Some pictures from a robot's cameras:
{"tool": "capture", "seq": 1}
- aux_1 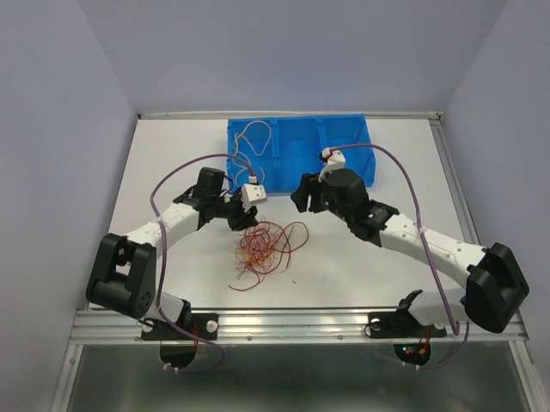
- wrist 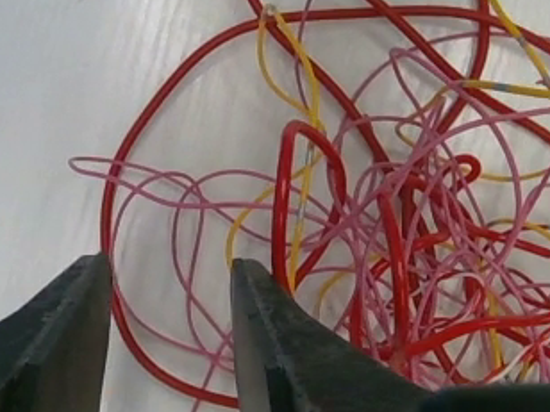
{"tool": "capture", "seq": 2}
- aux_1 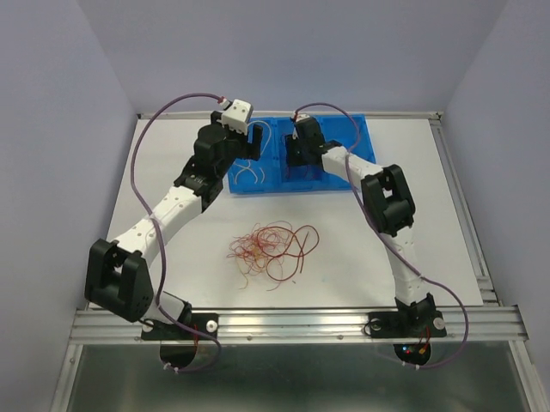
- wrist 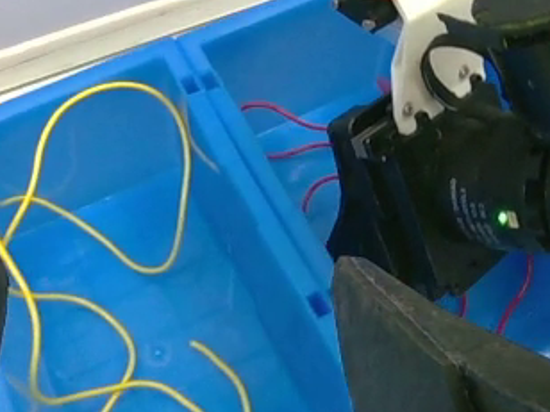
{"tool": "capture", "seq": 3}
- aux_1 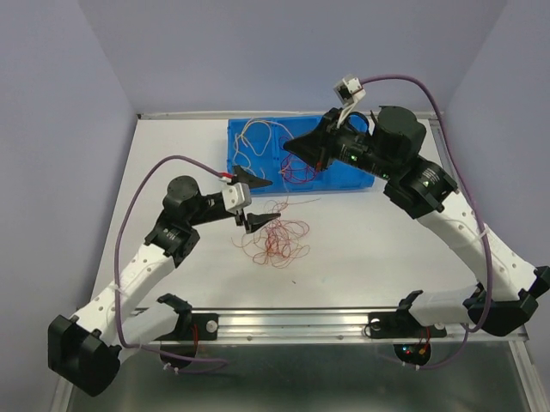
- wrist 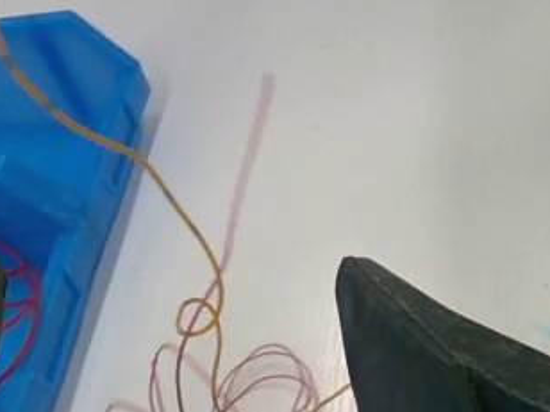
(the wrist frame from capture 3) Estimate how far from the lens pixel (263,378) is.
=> 43.4cm.
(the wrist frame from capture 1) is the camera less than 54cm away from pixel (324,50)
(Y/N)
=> Y.
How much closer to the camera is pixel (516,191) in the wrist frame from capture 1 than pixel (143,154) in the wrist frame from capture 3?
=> 33.8cm.
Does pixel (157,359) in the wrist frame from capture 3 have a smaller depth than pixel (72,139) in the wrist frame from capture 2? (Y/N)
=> N.
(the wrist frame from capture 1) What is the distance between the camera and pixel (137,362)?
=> 21.5cm.
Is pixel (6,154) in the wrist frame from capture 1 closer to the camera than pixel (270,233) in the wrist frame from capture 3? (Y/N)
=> Y.
